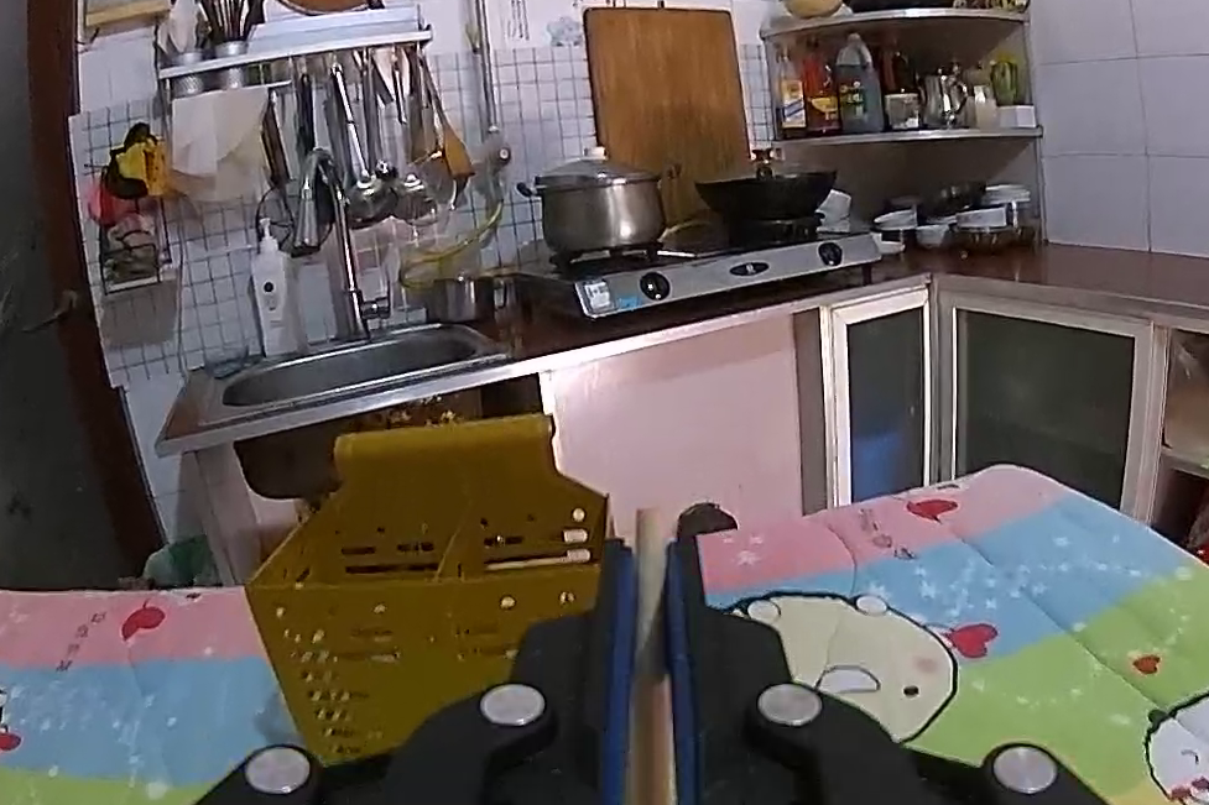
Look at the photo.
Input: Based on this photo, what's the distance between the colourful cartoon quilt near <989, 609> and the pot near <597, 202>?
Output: 114.8 centimetres
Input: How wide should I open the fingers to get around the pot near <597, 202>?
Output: 24.9 centimetres
